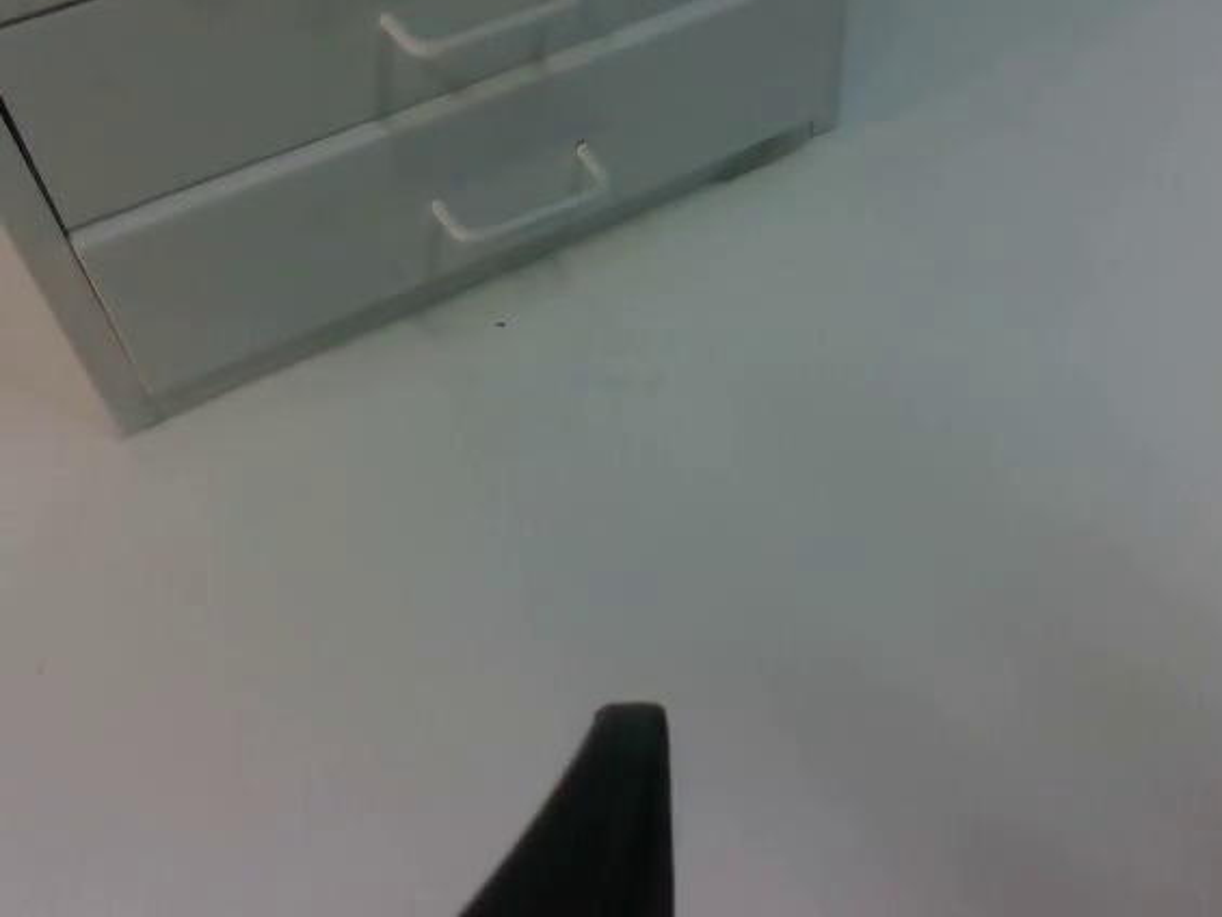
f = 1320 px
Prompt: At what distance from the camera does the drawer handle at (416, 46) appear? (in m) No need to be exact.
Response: 0.46 m

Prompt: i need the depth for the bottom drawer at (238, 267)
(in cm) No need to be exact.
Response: 49 cm

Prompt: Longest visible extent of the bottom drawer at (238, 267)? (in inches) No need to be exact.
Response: 12 in

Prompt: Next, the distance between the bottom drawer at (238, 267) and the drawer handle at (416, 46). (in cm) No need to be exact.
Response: 11 cm

